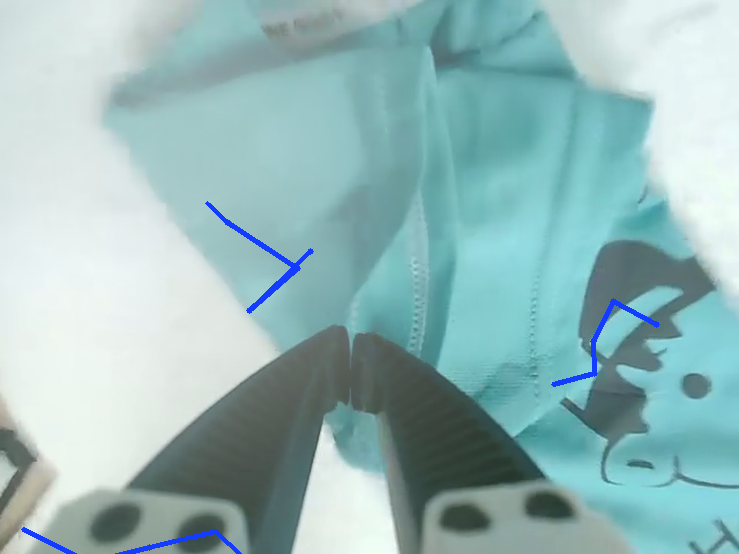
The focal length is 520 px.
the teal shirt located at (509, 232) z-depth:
14.9 centimetres
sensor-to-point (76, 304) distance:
16.9 centimetres
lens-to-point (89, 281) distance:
16.7 centimetres
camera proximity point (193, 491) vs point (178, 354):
point (193, 491)
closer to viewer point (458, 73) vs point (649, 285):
point (458, 73)
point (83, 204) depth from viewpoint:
15.8 centimetres
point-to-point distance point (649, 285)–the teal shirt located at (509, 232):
5.6 centimetres
